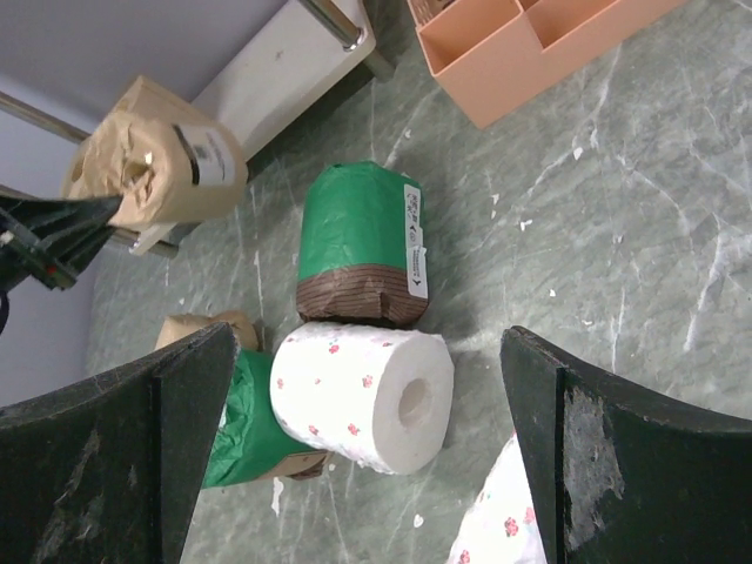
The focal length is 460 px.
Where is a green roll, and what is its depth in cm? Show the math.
Position in the image: (361, 263)
Opposite edges: (361, 319), (370, 163)
Size in the image = √((370 - 361)² + (319 - 163)²) = 156 px
True size ≈ 13.6 cm
Depth = focal length · true size / size in the image = 460 · 13.6 / 156 = 40.1 cm
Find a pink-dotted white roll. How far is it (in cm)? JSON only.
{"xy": [361, 393], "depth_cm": 32.3}
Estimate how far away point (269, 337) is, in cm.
56.1
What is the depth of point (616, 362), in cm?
32.6
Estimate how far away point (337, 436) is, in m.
0.338
